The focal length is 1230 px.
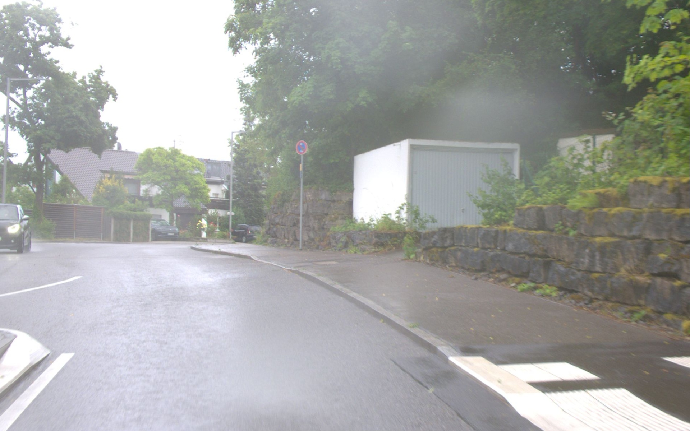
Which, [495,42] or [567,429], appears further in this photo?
[495,42]

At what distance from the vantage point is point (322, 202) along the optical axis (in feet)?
124

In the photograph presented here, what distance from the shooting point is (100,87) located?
66.9 metres

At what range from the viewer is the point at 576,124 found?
3697 cm

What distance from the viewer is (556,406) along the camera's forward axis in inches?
329

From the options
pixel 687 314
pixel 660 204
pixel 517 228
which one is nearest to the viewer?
pixel 687 314

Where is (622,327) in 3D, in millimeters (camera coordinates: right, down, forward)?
(2808, 1154, 12352)

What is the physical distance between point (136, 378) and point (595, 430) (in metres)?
3.93

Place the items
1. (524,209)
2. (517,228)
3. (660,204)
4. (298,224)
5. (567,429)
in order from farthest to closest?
(298,224), (524,209), (517,228), (660,204), (567,429)

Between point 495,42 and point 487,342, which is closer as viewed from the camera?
point 487,342

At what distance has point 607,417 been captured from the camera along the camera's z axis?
789 cm

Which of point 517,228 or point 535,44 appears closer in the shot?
point 517,228

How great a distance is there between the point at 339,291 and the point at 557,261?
3073 millimetres

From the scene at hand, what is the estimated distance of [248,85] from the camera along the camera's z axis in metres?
47.5

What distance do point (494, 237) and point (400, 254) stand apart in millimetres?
4899

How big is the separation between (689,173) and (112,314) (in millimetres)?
6713

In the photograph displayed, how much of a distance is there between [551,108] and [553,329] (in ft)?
86.0

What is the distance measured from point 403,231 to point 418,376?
19.8 m

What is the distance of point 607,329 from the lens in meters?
11.9

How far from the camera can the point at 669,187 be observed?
13.7 meters

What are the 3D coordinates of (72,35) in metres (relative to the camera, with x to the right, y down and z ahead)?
(-14.56, -9.42, 66.29)

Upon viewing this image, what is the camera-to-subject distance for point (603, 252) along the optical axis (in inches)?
602

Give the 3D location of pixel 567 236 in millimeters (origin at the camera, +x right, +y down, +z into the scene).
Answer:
(3064, 349, 16777)
